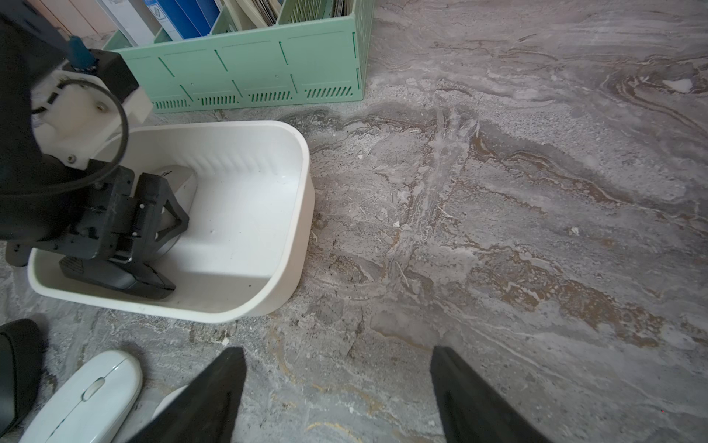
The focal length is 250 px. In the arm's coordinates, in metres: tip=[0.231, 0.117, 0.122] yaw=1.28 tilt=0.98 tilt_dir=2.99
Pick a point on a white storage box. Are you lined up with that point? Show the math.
White storage box: at (232, 265)
Going straight down, the gripper lands at: (371, 361)
Gap right in the image ~ -0.134 m
Gap up in the image ~ 0.079 m
Image right, in the arm's axes = (cos(yaw), sin(yaw)) = (cos(1.28), sin(1.28)) = (0.287, 0.958)
Image up, in the arm's axes = (-sin(yaw), cos(yaw)) = (-0.958, 0.287)
Move = gap right * image right + gap up * image up = -0.134 * (0.287, 0.958) + 0.079 * (-0.958, 0.287) = (-0.114, -0.106) m
Goal = tip + move = (0.231, 0.117) + (-0.114, -0.106) = (0.117, 0.011) m
Distance to move = sqrt((-0.114)**2 + (-0.106)**2) = 0.156 m
Lined up (within 0.02 m)? 0.156 >= 0.02, so no
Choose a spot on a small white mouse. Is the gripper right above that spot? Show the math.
Small white mouse: at (84, 412)
Going straight down, the gripper lands at: (371, 361)
Gap right in the image ~ -0.221 m
Gap up in the image ~ -0.035 m
Image right, in the arm's axes = (cos(yaw), sin(yaw)) = (cos(1.28), sin(1.28)) = (0.287, 0.958)
Image up, in the arm's axes = (-sin(yaw), cos(yaw)) = (-0.958, 0.287)
Move = gap right * image right + gap up * image up = -0.221 * (0.287, 0.958) + (-0.035) * (-0.958, 0.287) = (-0.030, -0.222) m
Goal = tip + move = (0.231, 0.117) + (-0.030, -0.222) = (0.201, -0.105) m
Distance to move = sqrt((-0.030)**2 + (-0.222)**2) = 0.224 m
Lined up (within 0.02 m)? 0.224 >= 0.02, so no
